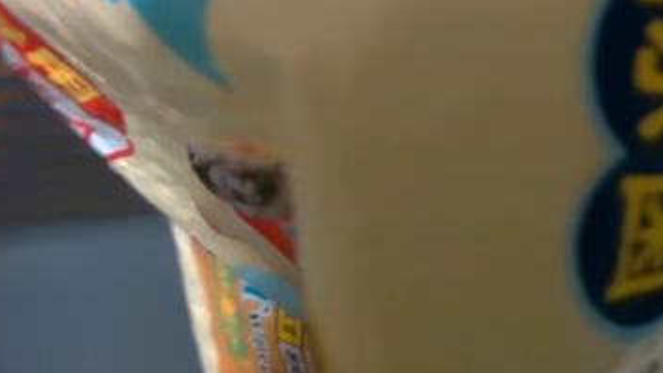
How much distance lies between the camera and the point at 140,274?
438 mm

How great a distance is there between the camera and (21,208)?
0.394 metres

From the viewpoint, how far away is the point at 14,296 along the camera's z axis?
0.405 metres

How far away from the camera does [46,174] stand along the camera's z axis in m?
0.360

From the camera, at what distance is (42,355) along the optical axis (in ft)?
1.313

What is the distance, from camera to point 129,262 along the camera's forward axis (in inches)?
17.24

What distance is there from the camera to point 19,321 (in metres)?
0.402

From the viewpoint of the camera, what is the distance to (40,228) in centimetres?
41.5

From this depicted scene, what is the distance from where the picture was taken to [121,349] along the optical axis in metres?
0.418

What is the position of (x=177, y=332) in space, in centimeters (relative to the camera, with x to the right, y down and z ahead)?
(-10.2, 9.9, 43.4)
